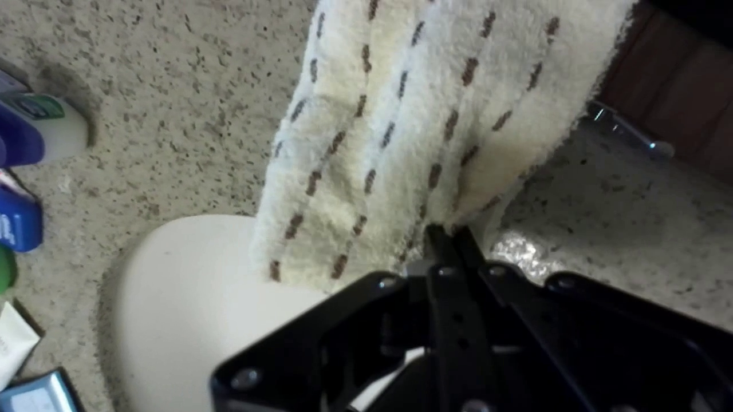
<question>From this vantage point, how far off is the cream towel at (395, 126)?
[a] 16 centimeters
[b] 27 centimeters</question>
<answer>[a] 16 centimeters</answer>
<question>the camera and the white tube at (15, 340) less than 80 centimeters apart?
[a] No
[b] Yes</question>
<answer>[b] Yes</answer>
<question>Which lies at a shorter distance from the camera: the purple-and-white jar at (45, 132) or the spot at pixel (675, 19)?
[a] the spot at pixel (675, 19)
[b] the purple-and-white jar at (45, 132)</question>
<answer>[a] the spot at pixel (675, 19)</answer>
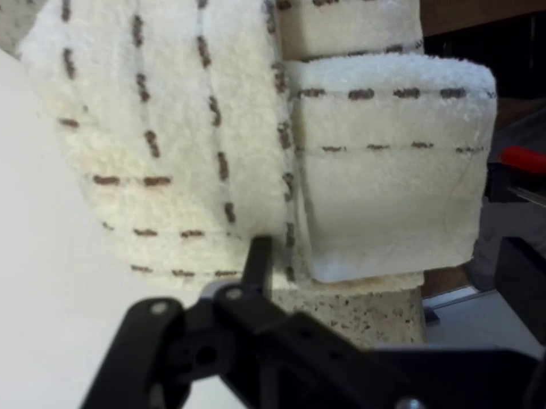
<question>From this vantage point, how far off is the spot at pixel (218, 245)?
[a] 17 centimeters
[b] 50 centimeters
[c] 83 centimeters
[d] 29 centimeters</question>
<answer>[a] 17 centimeters</answer>
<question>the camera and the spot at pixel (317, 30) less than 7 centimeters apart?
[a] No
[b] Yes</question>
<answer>[a] No</answer>
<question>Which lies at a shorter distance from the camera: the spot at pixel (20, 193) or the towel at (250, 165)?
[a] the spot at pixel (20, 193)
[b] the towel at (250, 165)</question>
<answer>[b] the towel at (250, 165)</answer>
